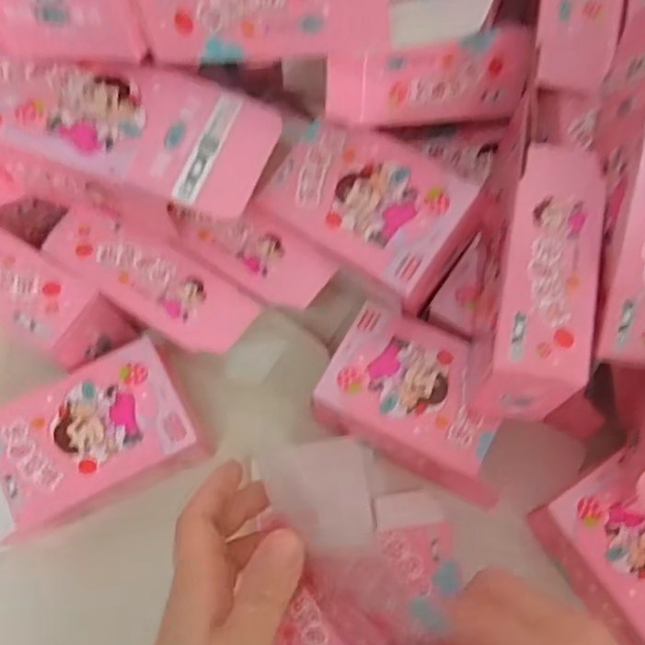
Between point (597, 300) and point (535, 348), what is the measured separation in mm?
42

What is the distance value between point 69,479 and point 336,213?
208 millimetres

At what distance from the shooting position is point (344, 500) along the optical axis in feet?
1.258

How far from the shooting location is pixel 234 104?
0.367m

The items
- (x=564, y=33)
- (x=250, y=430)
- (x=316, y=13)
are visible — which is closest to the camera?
(x=316, y=13)

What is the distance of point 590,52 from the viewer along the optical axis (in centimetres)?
35.3

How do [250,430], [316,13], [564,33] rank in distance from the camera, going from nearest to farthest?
1. [316,13]
2. [564,33]
3. [250,430]

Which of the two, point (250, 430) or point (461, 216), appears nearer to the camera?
point (461, 216)

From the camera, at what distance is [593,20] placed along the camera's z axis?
35.4 cm

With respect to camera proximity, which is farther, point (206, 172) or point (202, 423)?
point (202, 423)

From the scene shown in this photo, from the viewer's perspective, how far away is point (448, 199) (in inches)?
14.10

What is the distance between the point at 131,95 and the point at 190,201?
6.8 cm

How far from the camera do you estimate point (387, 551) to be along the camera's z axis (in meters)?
0.365

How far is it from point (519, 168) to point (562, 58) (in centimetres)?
6.8

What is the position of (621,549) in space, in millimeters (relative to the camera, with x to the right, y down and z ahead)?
(163, 123, 316)

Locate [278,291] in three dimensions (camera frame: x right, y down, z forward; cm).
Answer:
(-2.2, -1.5, 37.2)

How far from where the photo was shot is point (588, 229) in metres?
0.317

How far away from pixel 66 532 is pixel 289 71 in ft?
1.002

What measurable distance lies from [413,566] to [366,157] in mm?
237

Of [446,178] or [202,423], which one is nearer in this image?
[446,178]

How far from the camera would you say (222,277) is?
0.378 meters

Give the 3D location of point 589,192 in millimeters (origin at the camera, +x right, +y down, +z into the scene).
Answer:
(137, -64, 325)

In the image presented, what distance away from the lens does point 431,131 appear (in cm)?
43.9
